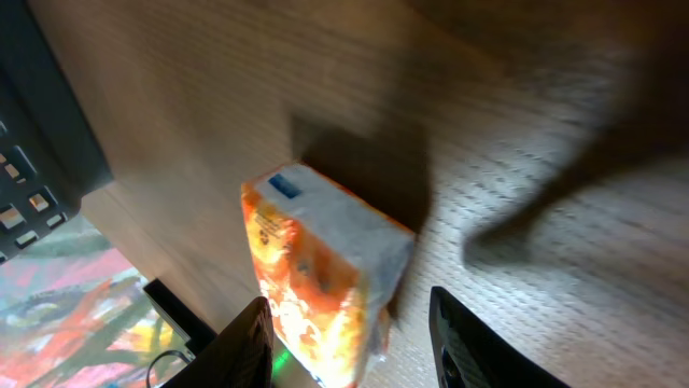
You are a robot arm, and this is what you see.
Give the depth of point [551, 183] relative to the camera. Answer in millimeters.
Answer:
roughly 73 millimeters
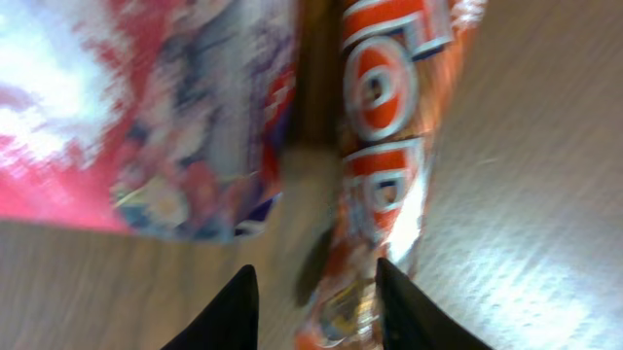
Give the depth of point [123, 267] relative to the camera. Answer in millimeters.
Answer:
roughly 172 millimeters
